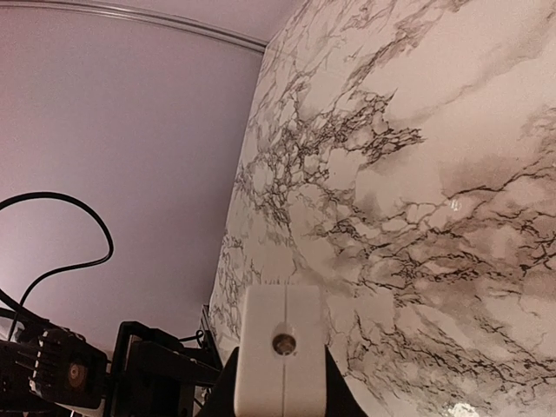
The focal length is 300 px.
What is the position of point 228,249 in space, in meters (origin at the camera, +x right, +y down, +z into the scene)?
(-0.091, 0.092, 0.626)

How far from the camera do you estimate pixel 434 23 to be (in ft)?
0.561

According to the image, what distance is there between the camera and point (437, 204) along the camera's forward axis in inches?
6.27

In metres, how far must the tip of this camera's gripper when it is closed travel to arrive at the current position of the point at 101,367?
0.111

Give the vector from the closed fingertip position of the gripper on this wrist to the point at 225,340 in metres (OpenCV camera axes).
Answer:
(-0.088, 0.199, 0.425)

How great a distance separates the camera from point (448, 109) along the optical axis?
0.520 ft

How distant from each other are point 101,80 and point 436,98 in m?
0.756

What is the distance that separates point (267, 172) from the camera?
1.565ft

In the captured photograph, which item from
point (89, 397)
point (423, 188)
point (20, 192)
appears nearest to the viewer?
point (89, 397)

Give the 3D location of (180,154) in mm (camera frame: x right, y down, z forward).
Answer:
(-225, -129, 712)

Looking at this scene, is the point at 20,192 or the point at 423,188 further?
the point at 20,192

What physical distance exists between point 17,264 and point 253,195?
2.207ft

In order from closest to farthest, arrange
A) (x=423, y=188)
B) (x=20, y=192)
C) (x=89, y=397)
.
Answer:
(x=89, y=397) < (x=423, y=188) < (x=20, y=192)

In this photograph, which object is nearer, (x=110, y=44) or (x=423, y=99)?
(x=423, y=99)

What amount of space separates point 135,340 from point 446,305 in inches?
7.67

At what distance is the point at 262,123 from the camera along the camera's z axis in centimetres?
55.7

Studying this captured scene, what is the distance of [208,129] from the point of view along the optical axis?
0.730 m

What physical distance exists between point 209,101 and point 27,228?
0.591 metres

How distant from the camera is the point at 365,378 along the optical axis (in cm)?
18.0

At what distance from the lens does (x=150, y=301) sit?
71.9cm

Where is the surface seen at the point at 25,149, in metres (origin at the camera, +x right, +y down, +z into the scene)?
(-0.628, -0.144, 0.578)

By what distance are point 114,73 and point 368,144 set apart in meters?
0.693

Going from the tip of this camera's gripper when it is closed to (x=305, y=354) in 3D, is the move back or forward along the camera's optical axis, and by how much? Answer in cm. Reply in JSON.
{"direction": "back", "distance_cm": 3.5}

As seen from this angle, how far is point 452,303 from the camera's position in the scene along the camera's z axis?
0.441ft

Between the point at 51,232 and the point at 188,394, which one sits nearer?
the point at 188,394

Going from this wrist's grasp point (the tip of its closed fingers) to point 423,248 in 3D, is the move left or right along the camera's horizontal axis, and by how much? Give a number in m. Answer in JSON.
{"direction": "right", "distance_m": 0.090}

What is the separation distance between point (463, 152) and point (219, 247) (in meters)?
0.675
